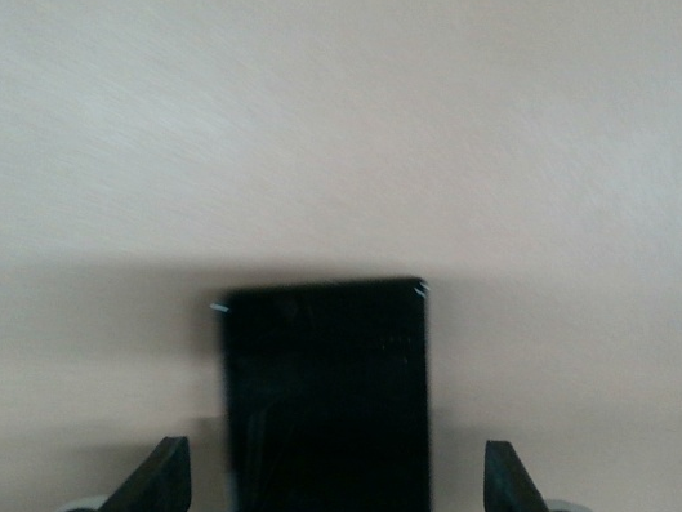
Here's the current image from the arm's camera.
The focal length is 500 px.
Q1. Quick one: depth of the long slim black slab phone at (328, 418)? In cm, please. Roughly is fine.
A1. 17 centimetres.

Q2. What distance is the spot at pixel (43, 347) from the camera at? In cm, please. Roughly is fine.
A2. 16 centimetres.

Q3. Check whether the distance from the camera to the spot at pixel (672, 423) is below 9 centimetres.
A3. No.

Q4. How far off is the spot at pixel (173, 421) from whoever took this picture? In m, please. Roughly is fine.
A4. 0.18 metres.

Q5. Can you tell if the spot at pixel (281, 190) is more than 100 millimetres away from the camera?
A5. Yes.

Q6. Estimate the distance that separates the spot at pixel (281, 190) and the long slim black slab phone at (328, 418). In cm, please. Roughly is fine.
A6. 8 centimetres.

